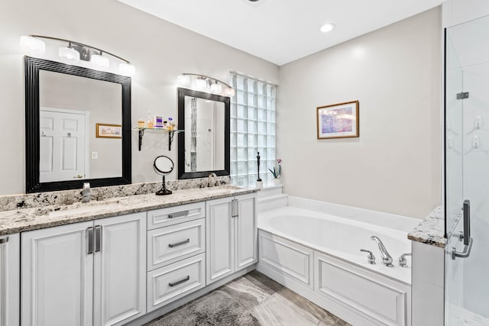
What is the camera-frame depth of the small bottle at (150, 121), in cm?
223.2
